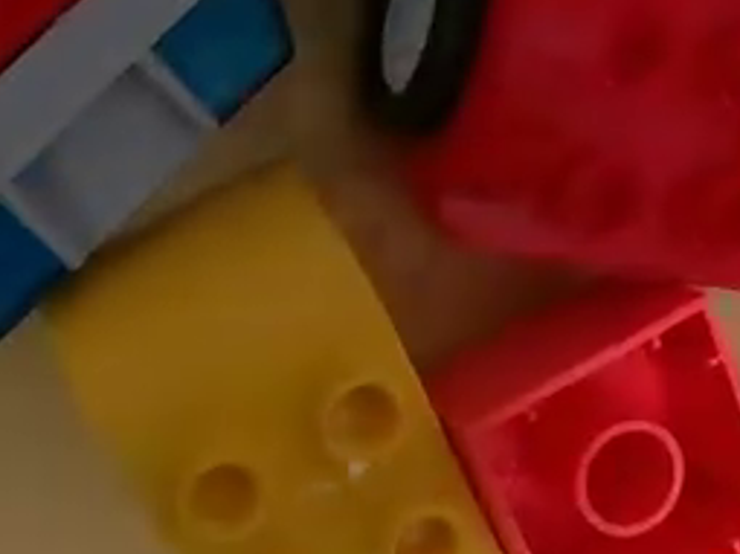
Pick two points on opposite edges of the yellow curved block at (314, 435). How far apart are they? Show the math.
Physical size ≈ 3.1 cm
Endpoints: (159, 527), (416, 376)
Size in pixels = √((416 - 159)² + (527 - 376)²) = 298 px
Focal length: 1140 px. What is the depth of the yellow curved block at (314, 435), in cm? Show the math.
Distance from the camera = focal length · physical size / size in pixels = 1140 · 3.1 / 298 = 11.9 cm
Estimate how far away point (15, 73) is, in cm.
10.9
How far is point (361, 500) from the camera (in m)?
0.120
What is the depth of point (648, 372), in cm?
13.0
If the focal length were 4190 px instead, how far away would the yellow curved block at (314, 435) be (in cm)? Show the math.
Distance from the camera = focal length · physical size / size in pixels = 4190 · 3.1 / 298 = 43.6 cm
